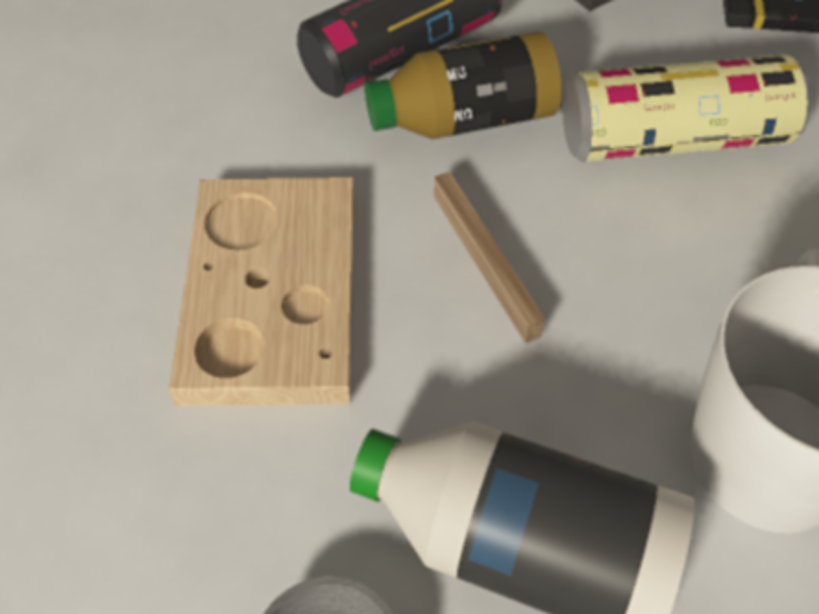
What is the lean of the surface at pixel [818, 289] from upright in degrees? 3 degrees
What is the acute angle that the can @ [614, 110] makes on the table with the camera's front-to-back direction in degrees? 83 degrees
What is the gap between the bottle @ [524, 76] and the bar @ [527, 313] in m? 0.029 metres
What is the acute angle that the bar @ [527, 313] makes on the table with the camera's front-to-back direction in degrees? 25 degrees
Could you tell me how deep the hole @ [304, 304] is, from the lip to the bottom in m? 0.006 metres
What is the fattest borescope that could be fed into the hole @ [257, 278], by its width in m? 0.014 metres
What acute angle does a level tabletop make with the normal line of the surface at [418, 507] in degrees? 34 degrees
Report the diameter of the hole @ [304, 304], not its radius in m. 0.025 metres
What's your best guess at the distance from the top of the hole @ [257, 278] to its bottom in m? 0.010 metres
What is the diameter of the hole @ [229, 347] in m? 0.036 metres
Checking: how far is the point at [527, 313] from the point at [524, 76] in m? 0.151 metres
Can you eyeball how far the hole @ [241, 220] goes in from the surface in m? 0.004 metres
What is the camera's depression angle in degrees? 56 degrees
